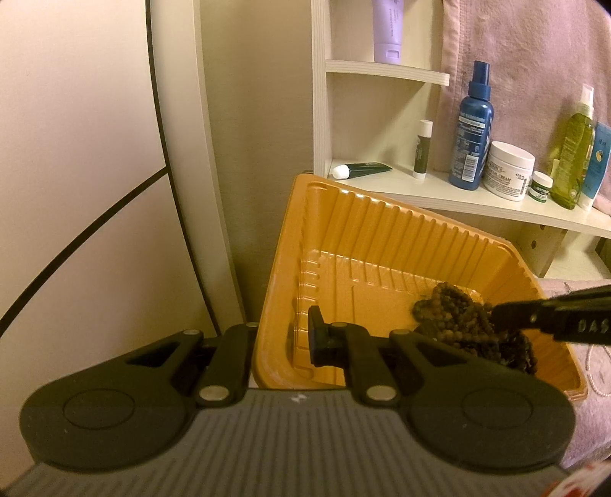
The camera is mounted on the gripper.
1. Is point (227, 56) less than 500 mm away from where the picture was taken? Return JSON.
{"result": true}
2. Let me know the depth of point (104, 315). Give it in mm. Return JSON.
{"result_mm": 251}
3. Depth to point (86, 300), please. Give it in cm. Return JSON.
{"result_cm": 22.6}
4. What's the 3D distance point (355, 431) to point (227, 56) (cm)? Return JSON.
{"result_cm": 37.9}
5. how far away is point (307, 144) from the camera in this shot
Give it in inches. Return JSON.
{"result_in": 14.0}
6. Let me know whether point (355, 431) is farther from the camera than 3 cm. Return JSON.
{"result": true}
